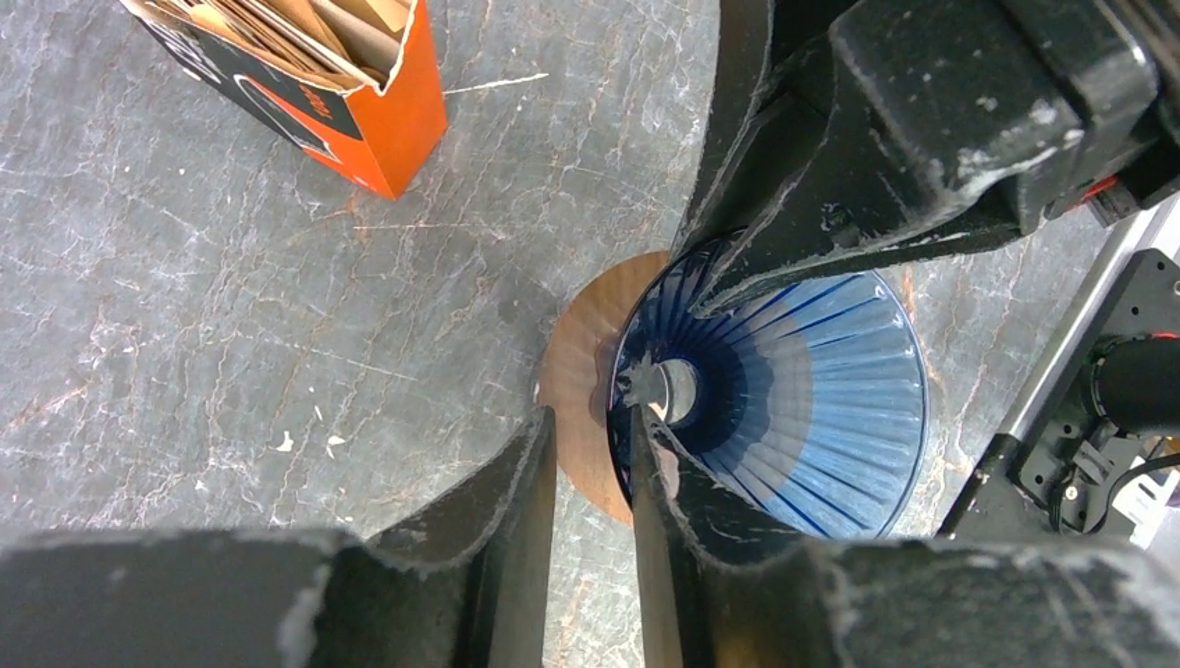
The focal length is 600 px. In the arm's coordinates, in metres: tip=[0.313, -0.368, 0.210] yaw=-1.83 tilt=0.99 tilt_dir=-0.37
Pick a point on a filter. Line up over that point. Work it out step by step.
Filter: at (779, 383)
Going straight down, the gripper lands at: (540, 402)
Gap right in the picture ~ 0.076 m
Gap up in the picture ~ 0.008 m
Picture right, in the arm's axes = (cos(yaw), sin(yaw)) = (cos(-1.83), sin(-1.83)) = (-0.256, -0.967)
Picture up, in the arm's axes = (-sin(yaw), cos(yaw)) = (0.967, -0.256)
Move = gap right * picture right + gap up * picture up = 0.076 * (-0.256, -0.967) + 0.008 * (0.967, -0.256) = (-0.012, -0.076) m
Goal = tip + move = (0.313, -0.368) + (-0.012, -0.076) = (0.301, -0.444) m
Length of the move = sqrt((-0.012)**2 + (-0.076)**2) = 0.077 m
Lined up before the move (within 0.02 m)? 0.077 >= 0.02, so no
